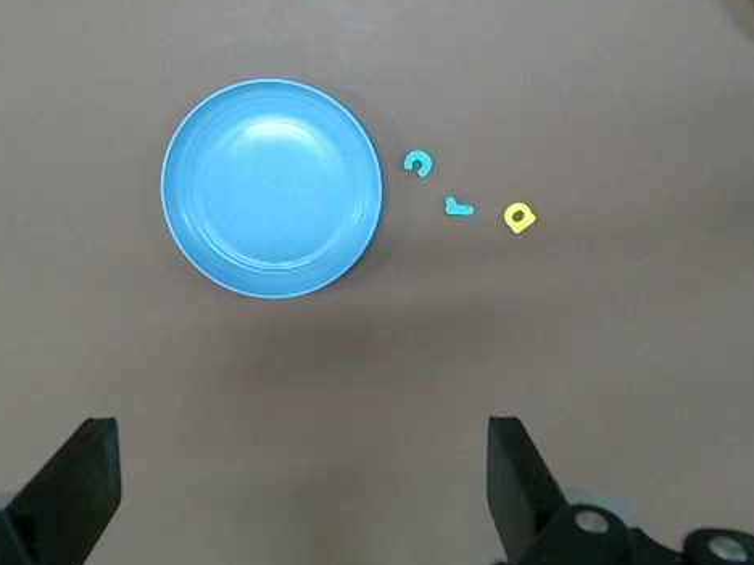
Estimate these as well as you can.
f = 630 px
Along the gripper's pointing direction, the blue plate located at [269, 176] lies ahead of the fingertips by 41.8 cm.
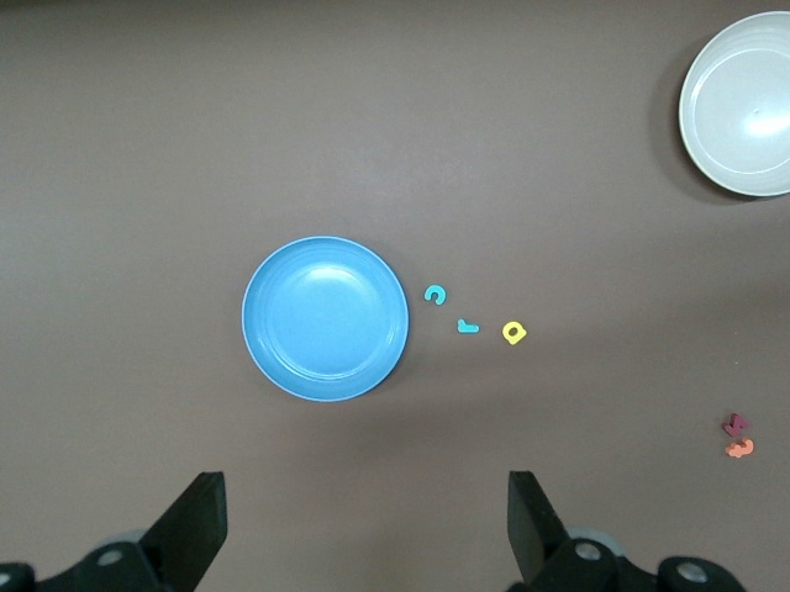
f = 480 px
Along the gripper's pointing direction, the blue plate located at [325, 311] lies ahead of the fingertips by 42.3 cm.
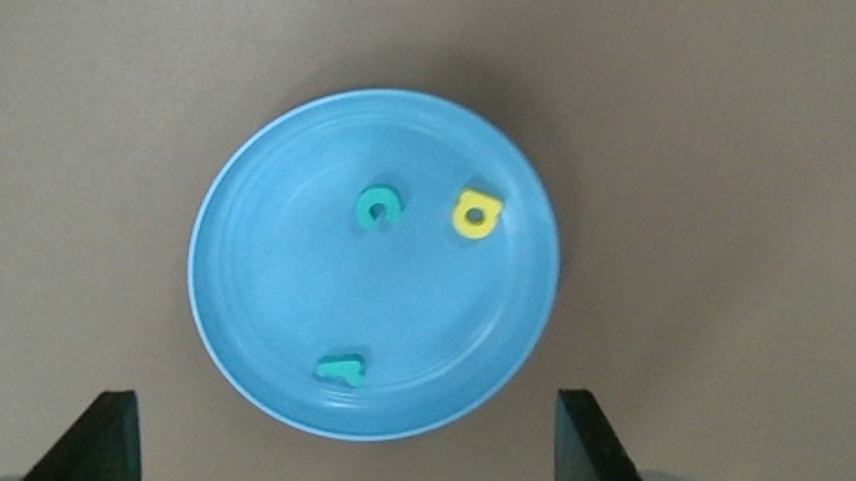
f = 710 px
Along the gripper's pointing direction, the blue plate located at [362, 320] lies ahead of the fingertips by 23.1 cm.
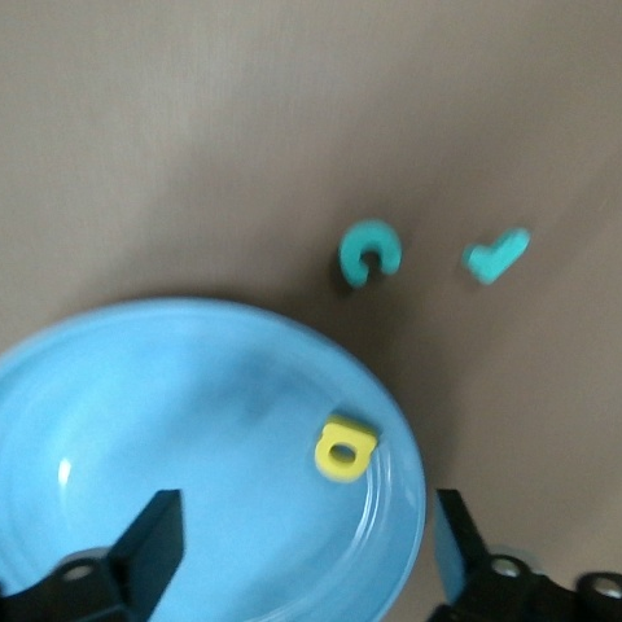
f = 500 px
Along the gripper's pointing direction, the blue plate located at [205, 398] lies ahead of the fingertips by 4.8 cm.
